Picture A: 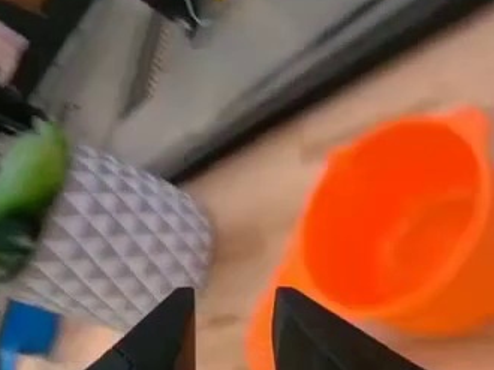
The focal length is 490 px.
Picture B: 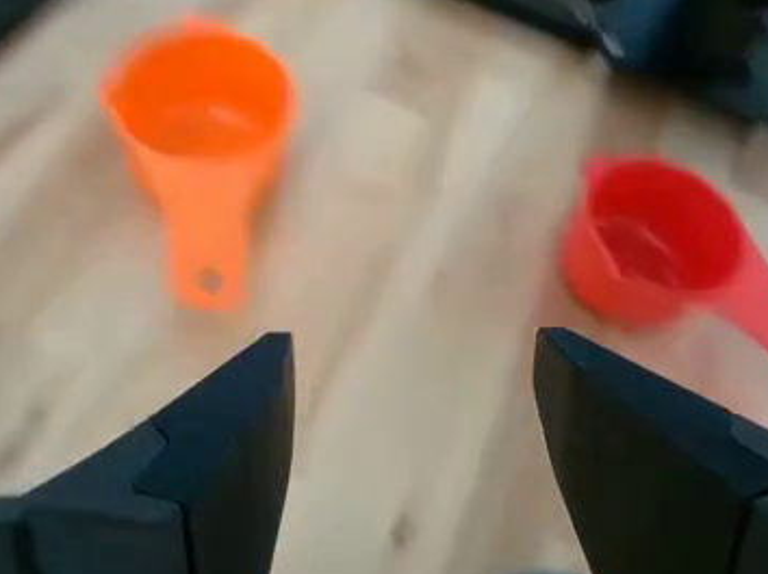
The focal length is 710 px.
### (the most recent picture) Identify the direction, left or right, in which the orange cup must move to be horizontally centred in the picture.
Right.

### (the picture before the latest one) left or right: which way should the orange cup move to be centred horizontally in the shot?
Left.

